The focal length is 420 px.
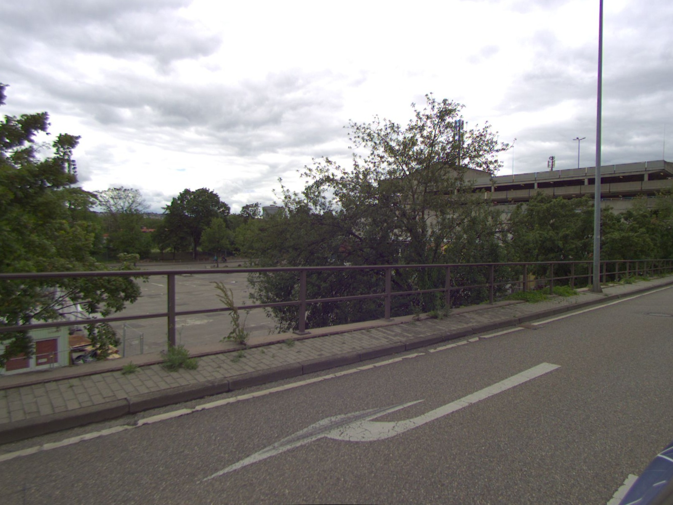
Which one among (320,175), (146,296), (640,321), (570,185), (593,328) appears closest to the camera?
(593,328)

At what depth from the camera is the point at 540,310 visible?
33.1 feet

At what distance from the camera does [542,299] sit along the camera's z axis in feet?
38.1

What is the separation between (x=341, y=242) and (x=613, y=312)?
7.22 m

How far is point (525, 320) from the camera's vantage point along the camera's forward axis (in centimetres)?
925

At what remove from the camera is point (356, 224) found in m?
11.3

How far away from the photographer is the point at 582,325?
875cm

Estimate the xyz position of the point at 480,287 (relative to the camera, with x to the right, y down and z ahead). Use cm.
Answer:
(423, 100, 1228)

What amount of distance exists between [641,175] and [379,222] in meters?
77.7

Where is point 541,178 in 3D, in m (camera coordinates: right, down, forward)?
(35.97, -12.60, 73.39)

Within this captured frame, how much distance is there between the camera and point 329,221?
34.7ft

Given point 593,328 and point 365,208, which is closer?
point 593,328

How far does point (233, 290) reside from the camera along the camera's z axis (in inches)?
215

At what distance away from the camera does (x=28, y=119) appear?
17.9ft

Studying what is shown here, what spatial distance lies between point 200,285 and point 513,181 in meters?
57.6

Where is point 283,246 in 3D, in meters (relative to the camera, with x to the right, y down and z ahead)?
(-1.41, -0.15, 11.00)

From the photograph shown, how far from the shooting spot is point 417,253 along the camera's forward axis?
442 inches

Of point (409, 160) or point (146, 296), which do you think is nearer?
point (409, 160)

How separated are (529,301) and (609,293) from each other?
15.7ft

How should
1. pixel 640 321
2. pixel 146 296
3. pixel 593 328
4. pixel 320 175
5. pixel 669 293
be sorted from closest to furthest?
pixel 593 328 → pixel 640 321 → pixel 320 175 → pixel 669 293 → pixel 146 296

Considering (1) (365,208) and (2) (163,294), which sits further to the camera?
(2) (163,294)

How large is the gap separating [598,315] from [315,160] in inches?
329

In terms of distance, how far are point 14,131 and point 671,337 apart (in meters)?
10.9
